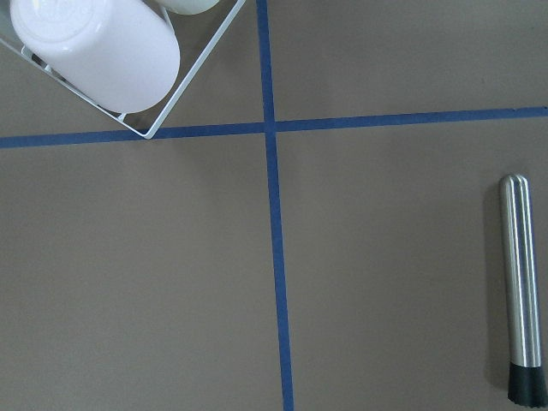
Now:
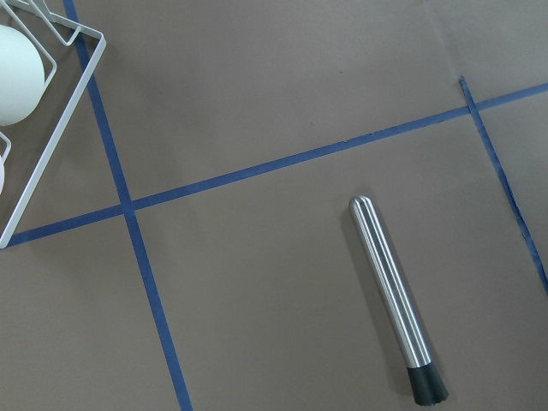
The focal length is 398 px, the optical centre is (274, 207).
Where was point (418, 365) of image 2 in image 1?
[525, 364]
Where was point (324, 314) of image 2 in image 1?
[439, 286]
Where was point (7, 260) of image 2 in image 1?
[150, 151]
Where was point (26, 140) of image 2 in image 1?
[186, 36]
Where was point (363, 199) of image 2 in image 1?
[520, 178]
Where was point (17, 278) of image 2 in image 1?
[156, 171]
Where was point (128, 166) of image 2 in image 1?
[278, 84]
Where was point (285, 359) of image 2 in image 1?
[388, 317]
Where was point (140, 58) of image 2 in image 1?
out of view
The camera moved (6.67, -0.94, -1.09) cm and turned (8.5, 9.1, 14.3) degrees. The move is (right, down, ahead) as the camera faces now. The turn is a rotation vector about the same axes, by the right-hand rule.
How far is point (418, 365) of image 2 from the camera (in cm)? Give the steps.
Match in image 1: (525, 364)
Lens distortion: small
Corrected for the turn = (525, 364) rotated by (-8.5, -9.1, -14.3) degrees = (492, 359)
Disparity in x = 492 - 418 = 74 px
Pixels from centre = 492 - 274 = 218 px
Depth = (focal length * move right - pixels from centre * move ahead) / disparity = (398 * 6.67 - 218 * (-1.09)) / 74 = (2654.66 - (-237.62)) / 74 = 2892.28 / 74 = 39.1 cm
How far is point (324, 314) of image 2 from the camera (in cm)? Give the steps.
Match in image 1: (439, 286)
Lens distortion: small
Corrected for the turn = (439, 286) rotated by (-8.5, -9.1, -14.3) degrees = (394, 308)
Disparity in x = 394 - 324 = 70 px
Pixels from centre = 394 - 274 = 120 px
Depth = (focal length * move right - pixels from centre * move ahead) / disparity = (398 * 6.67 - 120 * (-1.09)) / 70 = (2654.66 - (-130.8)) / 70 = 2785.46 / 70 = 39.8 cm
